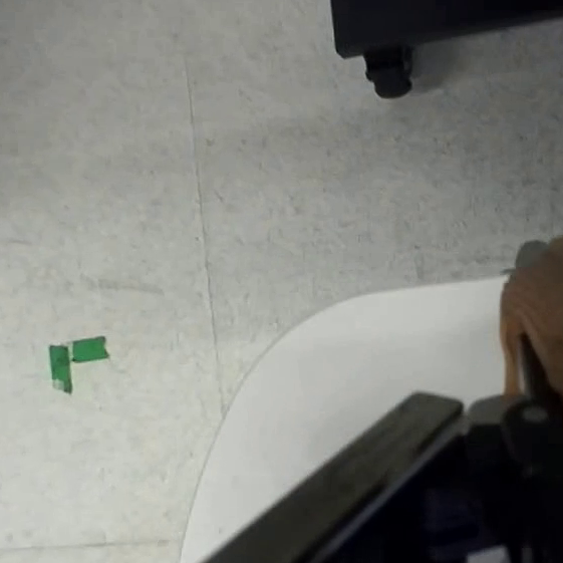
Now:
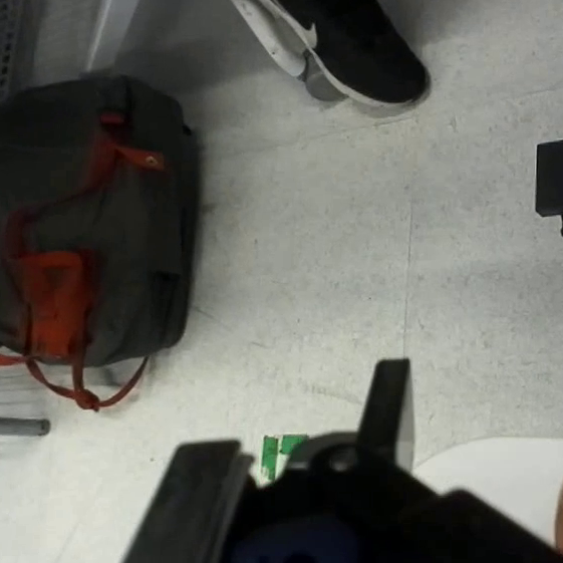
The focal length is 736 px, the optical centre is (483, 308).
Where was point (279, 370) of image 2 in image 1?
[53, 268]
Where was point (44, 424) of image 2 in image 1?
out of view
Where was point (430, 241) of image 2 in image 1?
[213, 99]
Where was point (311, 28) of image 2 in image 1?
out of view
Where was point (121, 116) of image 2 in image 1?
out of view
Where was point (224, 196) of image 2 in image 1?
out of view
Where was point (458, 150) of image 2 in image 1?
out of view
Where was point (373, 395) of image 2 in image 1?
on the gripper
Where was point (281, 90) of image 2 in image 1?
out of view
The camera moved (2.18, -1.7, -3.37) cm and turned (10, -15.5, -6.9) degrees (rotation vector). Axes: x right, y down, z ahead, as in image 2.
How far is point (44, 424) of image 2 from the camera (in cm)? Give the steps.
In image 1: out of view, so can't triangulate
Depth by eye ≈ 112.0 cm
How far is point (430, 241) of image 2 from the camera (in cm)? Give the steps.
In image 1: (213, 99)
Lens distortion: small
Corrected for the turn = (213, 99) rotated by (-10, 15.5, 6.9) degrees = (445, 224)
Disparity in y = 224 - 241 = -17 px
Pixels from centre = 224 - 308 = -84 px
Depth = (focal length × move down - pixels from centre × move ahead) / disparity = (736 × (-1.7) - (-84) × (-3.37)) / (-17) = (-1251.2 - 283.08) / (-17) = -1534.28 / (-17) = 90.3 cm
